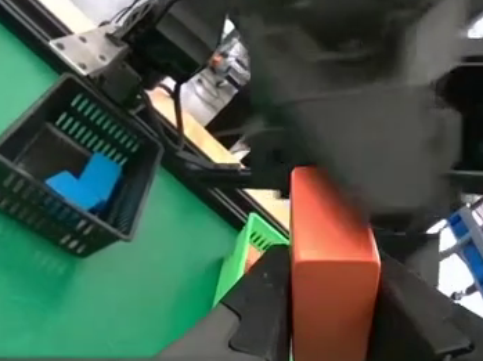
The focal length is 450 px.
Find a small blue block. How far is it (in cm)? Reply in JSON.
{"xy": [101, 173], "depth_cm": 41.7}
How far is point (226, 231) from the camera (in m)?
0.547
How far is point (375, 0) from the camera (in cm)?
11.1
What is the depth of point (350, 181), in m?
0.110
